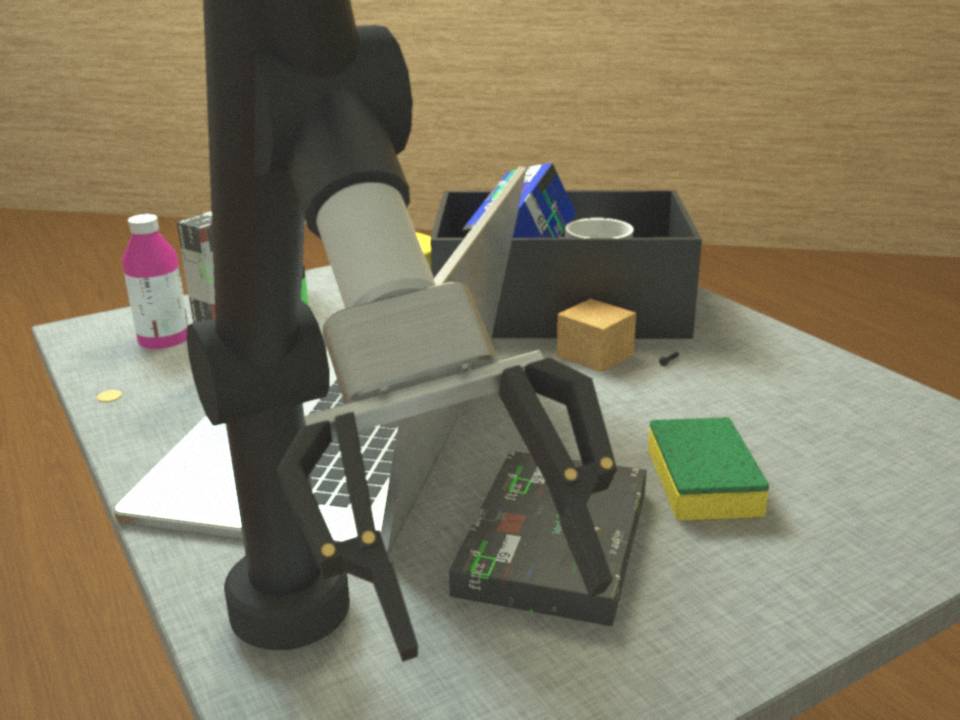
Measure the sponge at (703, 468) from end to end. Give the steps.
Actual size ≈ 8.4 cm
Endpoints: (656, 470), (758, 466)
Size in pixels = √((758 − 656)² + (470 − 466)²) = 102 px
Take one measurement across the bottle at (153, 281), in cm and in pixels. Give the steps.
Actual size ≈ 15.2 cm
Endpoints: (142, 215), (164, 347)
Size in pixels = √((164 − 142)² + (347 − 215)²) = 134 px
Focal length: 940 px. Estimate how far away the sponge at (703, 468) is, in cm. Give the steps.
Depth = focal length × actual size / size in pixels = 940 × 8.4 / 102 = 77.4 cm
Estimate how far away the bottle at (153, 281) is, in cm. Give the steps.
Depth = focal length × actual size / size in pixels = 940 × 15.2 / 134 = 106.6 cm
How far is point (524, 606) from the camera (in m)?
0.672
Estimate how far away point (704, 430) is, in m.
0.836
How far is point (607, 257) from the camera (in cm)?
104.9
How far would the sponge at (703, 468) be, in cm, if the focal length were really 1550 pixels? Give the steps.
Depth = focal length × actual size / size in pixels = 1550 × 8.4 / 102 = 127.6 cm
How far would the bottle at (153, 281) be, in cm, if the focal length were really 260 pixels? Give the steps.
Depth = focal length × actual size / size in pixels = 260 × 15.2 / 134 = 29.5 cm
